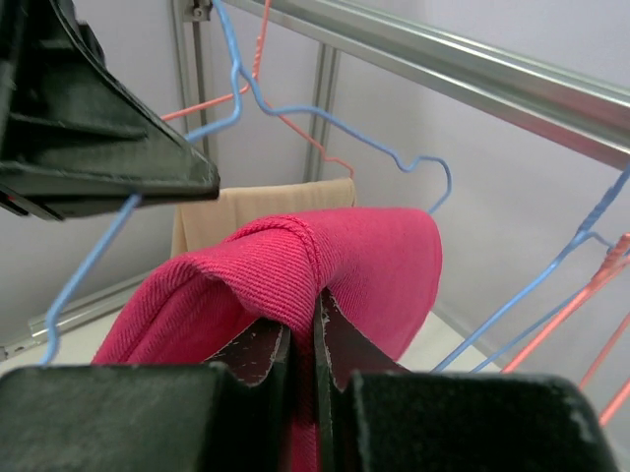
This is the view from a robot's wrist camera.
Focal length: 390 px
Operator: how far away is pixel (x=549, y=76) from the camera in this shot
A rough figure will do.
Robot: The range from the camera to pixel (x=549, y=76) is 21 centimeters.
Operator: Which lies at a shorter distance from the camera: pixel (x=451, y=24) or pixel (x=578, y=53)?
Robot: Measured from the camera, the closer of pixel (x=451, y=24) and pixel (x=578, y=53) is pixel (x=578, y=53).
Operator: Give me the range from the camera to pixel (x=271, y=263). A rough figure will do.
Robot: Pixel (x=271, y=263) sits 11 centimeters from the camera.
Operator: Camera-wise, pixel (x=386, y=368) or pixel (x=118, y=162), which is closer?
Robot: Of the two, pixel (x=386, y=368) and pixel (x=118, y=162), the one nearest the camera is pixel (x=386, y=368).
